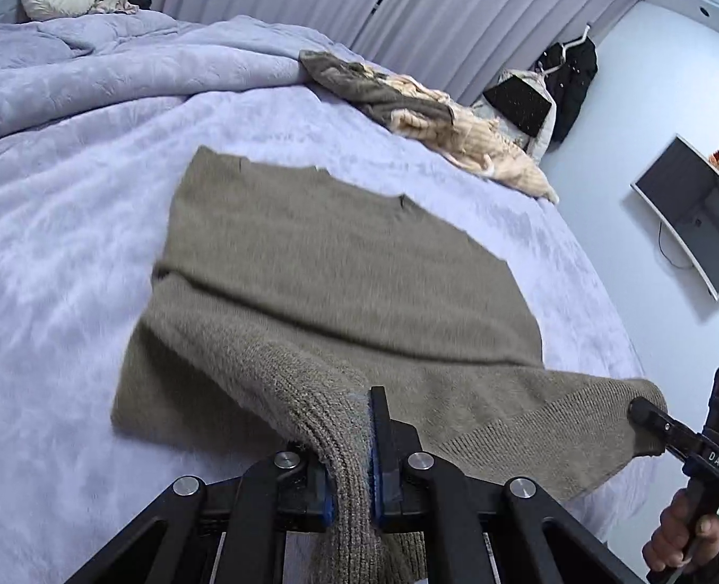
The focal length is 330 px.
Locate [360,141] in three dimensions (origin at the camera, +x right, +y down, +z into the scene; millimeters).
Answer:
(2, -269, 540)

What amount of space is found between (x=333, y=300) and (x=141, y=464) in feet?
0.618

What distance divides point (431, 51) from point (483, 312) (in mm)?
1821

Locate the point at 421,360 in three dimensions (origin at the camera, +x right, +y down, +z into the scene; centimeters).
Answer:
(5.3, 5.9, 27.5)

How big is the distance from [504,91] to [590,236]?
999mm

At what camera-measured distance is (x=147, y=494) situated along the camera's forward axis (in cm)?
12.4

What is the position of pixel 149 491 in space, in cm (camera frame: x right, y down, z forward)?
(-11.4, 10.6, 12.6)

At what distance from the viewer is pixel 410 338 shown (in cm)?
27.8

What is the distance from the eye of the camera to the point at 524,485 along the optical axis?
6.3 centimetres

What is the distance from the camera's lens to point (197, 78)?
0.411 meters

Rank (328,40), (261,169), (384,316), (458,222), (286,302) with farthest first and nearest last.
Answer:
(328,40), (458,222), (261,169), (384,316), (286,302)

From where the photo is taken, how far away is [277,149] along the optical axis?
407 mm

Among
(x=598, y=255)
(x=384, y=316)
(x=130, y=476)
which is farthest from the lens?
(x=598, y=255)

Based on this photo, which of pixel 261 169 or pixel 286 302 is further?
pixel 261 169

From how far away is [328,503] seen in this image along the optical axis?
0.067 meters

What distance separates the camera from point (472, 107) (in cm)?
174.9

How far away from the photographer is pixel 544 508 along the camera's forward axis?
5.4 centimetres

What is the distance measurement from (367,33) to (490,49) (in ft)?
2.443

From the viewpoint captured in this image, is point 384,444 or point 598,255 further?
point 598,255

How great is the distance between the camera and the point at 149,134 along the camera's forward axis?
0.319 metres

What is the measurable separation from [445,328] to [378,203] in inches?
8.11

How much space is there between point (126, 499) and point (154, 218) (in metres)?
0.230

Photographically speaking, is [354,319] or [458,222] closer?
[354,319]
